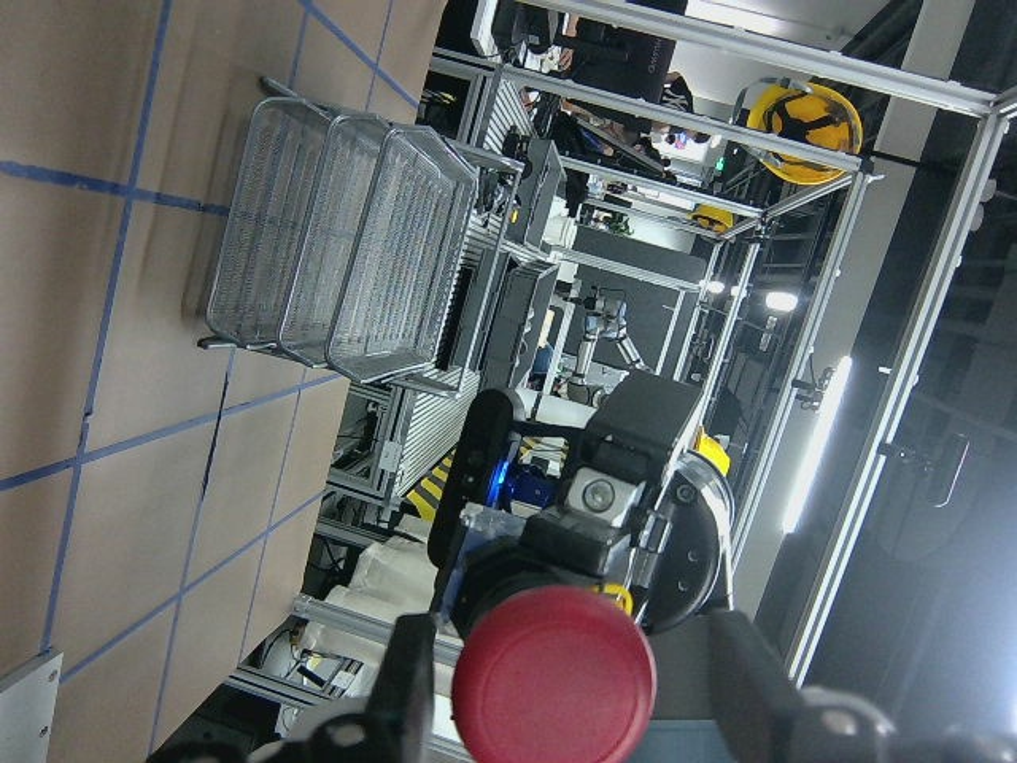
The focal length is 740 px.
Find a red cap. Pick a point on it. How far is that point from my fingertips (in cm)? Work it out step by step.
Where the fingertips would meet: pixel (569, 648), depth ≈ 16.0 cm
Red cap: pixel (556, 671), depth ≈ 16.2 cm
Ahead = object depth − fingertip depth = 16.2 − 16.0 = 0.2 cm
Right of the fingertips ≈ -0.3 cm
Down from the fingertips ≈ 0.6 cm
Total distance = √(ahead² + right² + down²) = √(0.2² + (-0.3)² + 0.6²) = 0.7 cm
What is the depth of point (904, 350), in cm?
127.9
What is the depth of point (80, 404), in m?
0.629
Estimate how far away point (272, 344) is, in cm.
78.8
